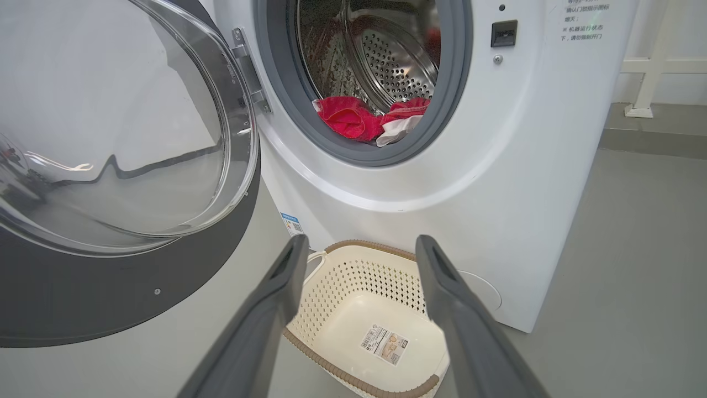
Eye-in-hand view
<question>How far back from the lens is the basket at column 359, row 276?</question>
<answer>61.6 centimeters</answer>
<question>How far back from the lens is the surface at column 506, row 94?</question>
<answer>28.5 centimeters</answer>
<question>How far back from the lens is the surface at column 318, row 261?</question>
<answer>56.3 centimeters</answer>
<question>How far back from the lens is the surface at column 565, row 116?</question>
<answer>25.4 centimeters</answer>
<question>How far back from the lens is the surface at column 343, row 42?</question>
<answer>71.4 centimeters</answer>
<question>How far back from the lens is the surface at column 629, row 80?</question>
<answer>87.2 centimeters</answer>
